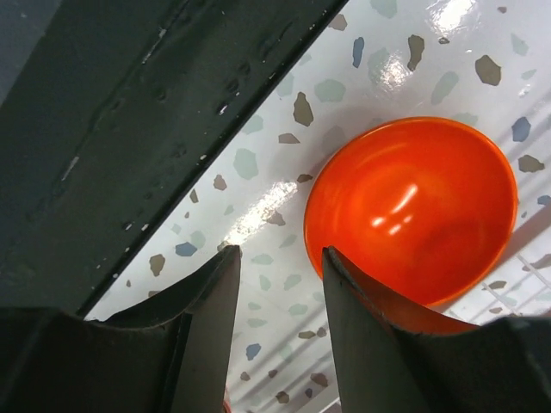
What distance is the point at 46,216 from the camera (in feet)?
0.752

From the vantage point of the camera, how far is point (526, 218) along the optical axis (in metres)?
0.239

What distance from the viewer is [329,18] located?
19.0 cm

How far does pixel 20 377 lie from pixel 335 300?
0.091m

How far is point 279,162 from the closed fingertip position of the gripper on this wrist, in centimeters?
8.8

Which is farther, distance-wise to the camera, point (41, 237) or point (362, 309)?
point (41, 237)

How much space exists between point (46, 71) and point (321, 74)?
0.161 meters

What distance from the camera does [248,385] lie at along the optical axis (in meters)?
0.298

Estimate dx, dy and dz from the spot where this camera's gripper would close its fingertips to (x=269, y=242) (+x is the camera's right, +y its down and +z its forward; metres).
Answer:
(-0.008, 0.004, 0.095)

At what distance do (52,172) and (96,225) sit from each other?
0.044 m

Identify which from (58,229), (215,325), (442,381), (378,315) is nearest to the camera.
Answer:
(442,381)

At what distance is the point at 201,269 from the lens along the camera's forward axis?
0.366 feet

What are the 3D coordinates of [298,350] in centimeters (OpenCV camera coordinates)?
(1.3, 11.7, 28.3)

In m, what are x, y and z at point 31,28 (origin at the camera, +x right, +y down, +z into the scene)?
(-0.139, -0.101, 0.186)

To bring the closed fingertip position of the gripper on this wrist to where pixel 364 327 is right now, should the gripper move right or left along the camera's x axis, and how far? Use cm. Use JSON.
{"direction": "right", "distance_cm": 1.9}

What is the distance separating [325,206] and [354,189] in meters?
0.022

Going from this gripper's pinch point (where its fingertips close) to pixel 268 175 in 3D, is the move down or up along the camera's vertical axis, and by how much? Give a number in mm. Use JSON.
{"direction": "up", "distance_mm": 42}

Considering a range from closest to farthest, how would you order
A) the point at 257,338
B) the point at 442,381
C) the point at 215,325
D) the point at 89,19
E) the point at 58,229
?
the point at 442,381 < the point at 215,325 < the point at 89,19 < the point at 58,229 < the point at 257,338

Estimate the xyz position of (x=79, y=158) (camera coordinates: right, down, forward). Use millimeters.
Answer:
(-129, -34, 214)

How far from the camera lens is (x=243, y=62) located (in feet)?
0.644

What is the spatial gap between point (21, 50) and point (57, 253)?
0.435 ft

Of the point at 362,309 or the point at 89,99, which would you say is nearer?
the point at 362,309

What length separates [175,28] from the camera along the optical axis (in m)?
0.187

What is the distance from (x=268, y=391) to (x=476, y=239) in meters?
0.219

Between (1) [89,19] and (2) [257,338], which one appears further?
(2) [257,338]

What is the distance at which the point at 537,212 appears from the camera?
237mm

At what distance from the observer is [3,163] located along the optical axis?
8.43 inches
